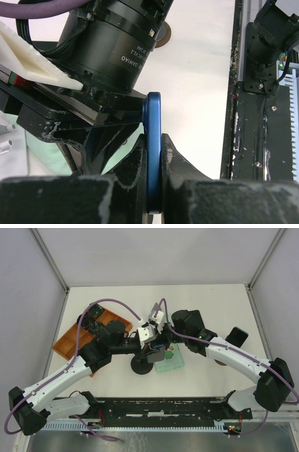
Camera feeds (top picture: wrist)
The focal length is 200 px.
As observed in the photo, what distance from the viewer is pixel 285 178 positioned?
1.189ft

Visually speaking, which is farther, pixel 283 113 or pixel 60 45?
pixel 283 113

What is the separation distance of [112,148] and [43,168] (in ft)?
0.903

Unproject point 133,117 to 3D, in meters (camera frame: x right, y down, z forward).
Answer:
(-0.012, 0.004, 0.156)

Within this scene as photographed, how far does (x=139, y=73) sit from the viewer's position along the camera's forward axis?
0.461 feet

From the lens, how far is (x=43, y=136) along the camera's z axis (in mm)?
100

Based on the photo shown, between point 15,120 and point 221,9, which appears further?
point 221,9

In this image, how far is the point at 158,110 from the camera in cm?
11.4

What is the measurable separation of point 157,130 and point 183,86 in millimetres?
353

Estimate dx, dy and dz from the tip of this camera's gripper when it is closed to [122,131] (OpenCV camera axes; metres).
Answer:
(-0.028, -0.002, 0.032)

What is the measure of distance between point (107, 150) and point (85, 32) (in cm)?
10.7

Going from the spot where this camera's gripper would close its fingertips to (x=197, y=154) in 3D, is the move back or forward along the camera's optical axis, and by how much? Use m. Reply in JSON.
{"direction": "forward", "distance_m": 0.242}

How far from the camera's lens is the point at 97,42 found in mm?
118

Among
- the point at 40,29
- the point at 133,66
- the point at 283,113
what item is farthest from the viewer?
the point at 40,29

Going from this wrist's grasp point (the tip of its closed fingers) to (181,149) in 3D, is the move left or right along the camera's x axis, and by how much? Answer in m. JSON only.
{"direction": "right", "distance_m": 0.059}

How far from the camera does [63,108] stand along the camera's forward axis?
0.336 ft

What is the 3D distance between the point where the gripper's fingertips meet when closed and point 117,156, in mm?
253

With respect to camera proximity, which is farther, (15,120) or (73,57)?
(15,120)

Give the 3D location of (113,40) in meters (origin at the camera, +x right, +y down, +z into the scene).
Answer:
(-0.021, -0.041, 0.118)

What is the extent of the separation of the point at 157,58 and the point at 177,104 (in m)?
0.127

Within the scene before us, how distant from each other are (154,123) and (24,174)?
37.8 cm

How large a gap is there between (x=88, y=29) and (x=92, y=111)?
0.050 meters

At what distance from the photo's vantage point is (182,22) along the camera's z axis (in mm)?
520

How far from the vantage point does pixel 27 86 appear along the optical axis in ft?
0.350

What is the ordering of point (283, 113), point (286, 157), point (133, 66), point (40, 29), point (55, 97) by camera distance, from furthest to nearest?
point (40, 29)
point (283, 113)
point (286, 157)
point (133, 66)
point (55, 97)

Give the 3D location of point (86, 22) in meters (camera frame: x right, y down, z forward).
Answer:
(-0.036, -0.052, 0.118)

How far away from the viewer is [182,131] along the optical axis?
1.343 ft
